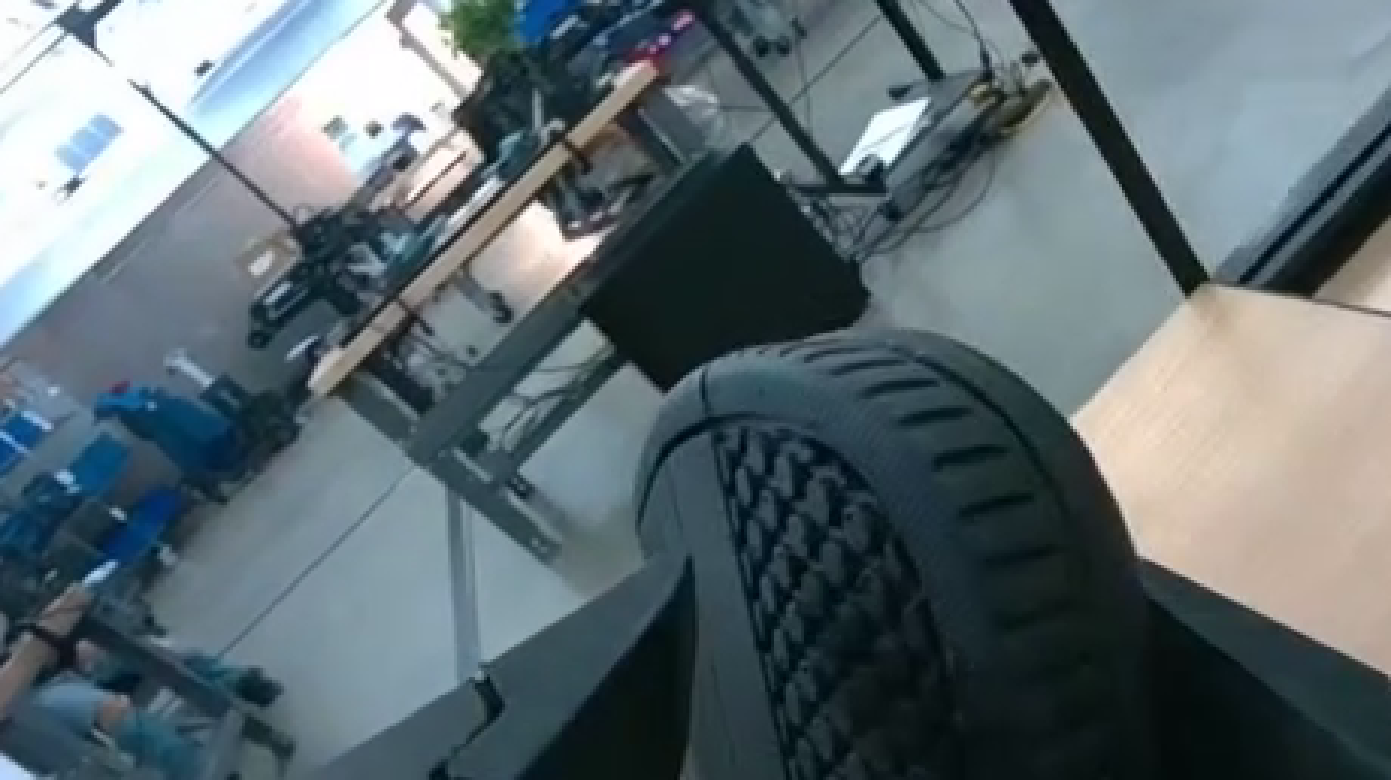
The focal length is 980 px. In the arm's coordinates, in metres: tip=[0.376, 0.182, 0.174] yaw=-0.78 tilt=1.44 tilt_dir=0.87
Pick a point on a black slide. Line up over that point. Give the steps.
Black slide: at (920, 775)
Spot straight below the gripper: (903, 597)
Gap right in the image ≈ -0.002 m
Gap up in the image ≈ -0.022 m
Image right, in the arm's axes = (cos(yaw), sin(yaw)) = (cos(-0.78), sin(-0.78)) = (0.711, -0.703)
Image up, in the arm's axes = (-sin(yaw), cos(yaw)) = (0.703, 0.711)
Move = gap right · image right + gap up · image up = -0.002 · (0.711, -0.703) + (-0.022) · (0.703, 0.711) = (-0.017, -0.014) m
Target = tip + move = (0.376, 0.182) + (-0.017, -0.014) = (0.359, 0.168) m
Distance to move = √((-0.017)² + (-0.014)²) = 0.022 m
Lined up before the move (within 0.02 m)? 0.022 ≥ 0.02, so no
